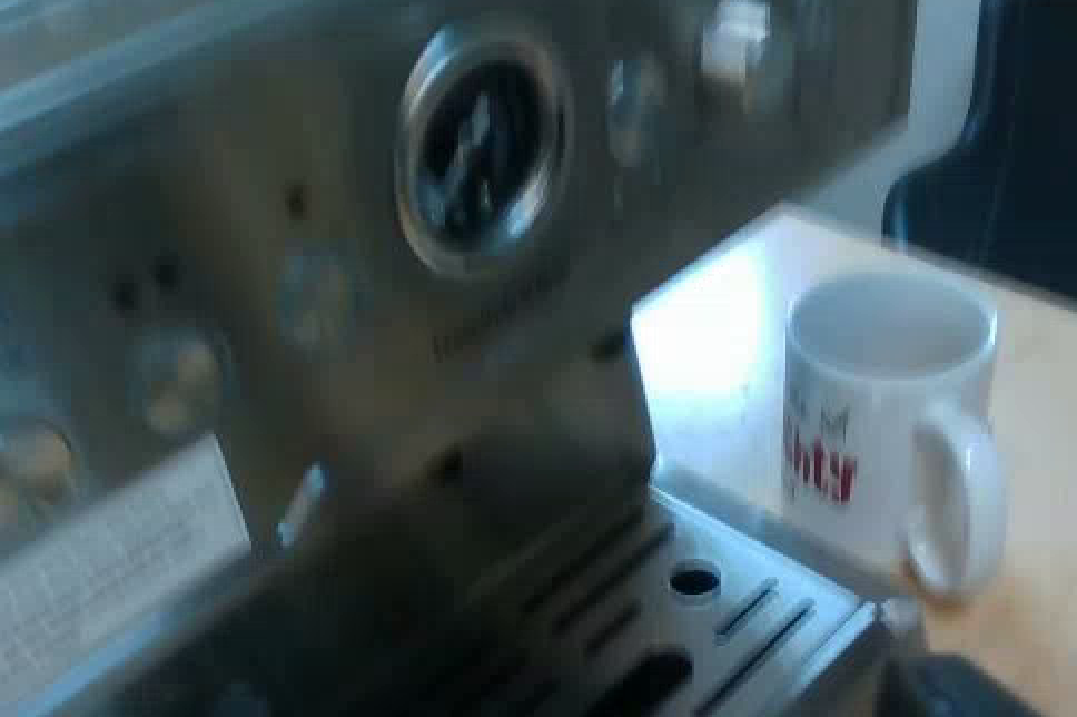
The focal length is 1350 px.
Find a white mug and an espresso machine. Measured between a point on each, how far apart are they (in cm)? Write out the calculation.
White mug: at (895, 477), depth ≈ 52.6 cm
Espresso machine: at (241, 228), depth ≈ 22.4 cm
Offset in the image plane ≈ 19.4 cm
Depth offset = 52.6 - 22.4 = 30.2 cm
Distance = √(offset in the image plane² + depth offset²) = √(19.4² + 30.2²) = 35.9 cm
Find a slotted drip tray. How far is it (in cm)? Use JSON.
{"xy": [666, 680], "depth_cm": 45.9}
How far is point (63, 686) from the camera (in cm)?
23.1
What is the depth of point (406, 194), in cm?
24.8
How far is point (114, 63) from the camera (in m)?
0.203
